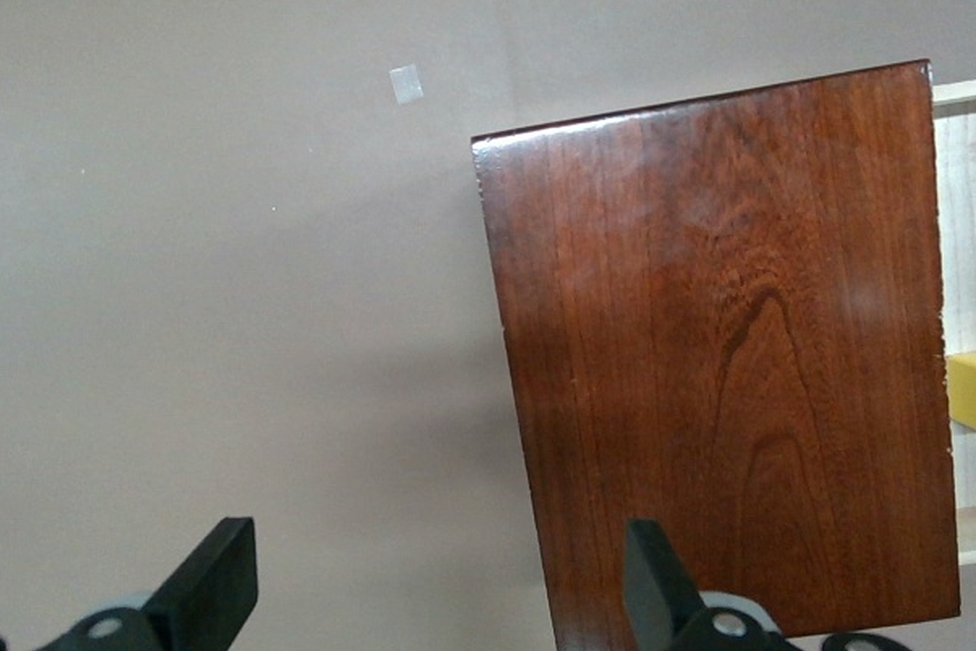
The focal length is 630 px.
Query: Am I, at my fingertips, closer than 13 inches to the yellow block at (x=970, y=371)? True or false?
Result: False.
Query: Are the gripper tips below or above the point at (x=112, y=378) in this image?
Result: Below.
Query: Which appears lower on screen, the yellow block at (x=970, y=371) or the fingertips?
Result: The fingertips.
